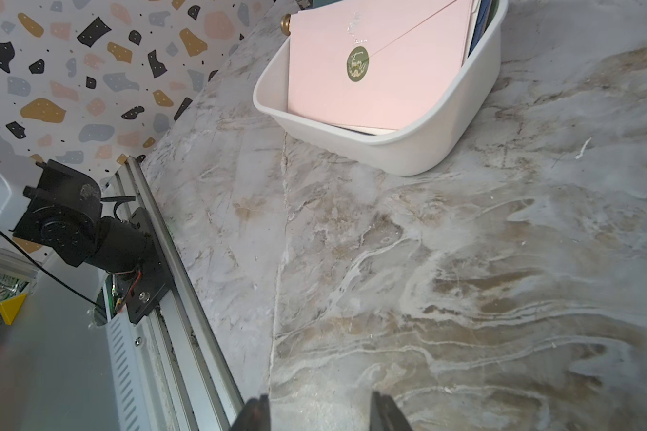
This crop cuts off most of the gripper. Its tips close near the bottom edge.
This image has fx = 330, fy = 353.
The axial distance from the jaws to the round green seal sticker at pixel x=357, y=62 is 29cm.
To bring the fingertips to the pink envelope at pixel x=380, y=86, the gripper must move 5cm to the right, 6cm up and 27cm forward.
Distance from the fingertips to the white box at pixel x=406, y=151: 20cm.
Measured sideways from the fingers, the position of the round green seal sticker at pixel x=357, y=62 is 3cm to the right.
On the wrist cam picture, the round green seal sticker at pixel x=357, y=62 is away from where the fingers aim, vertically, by 8cm up.
